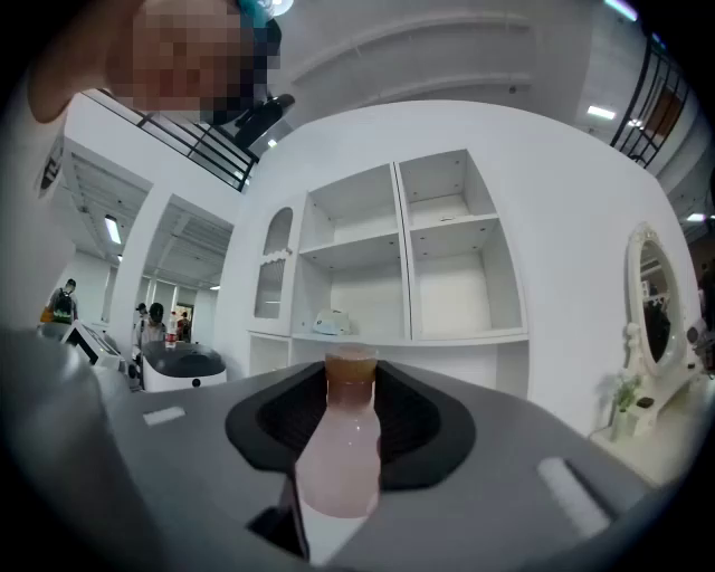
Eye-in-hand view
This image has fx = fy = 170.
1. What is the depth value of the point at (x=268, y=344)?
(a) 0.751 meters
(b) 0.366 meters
a
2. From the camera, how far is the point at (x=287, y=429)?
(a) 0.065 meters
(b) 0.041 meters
a
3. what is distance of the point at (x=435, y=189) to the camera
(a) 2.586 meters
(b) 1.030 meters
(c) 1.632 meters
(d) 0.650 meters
d
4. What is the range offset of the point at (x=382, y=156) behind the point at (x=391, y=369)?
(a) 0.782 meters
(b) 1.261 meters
a
